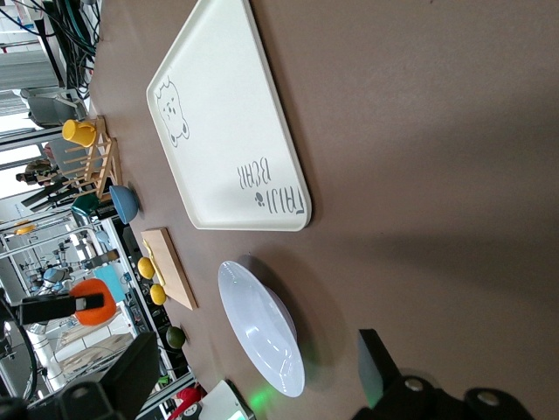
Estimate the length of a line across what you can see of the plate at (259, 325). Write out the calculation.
True span: about 20.8 cm
Edge pixels: (227, 260), (300, 394)
Apparent span = sqrt((300 - 227)^2 + (394 - 260)^2) = 153 px
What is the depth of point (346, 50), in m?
0.247
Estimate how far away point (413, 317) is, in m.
0.286
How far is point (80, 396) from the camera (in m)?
0.100
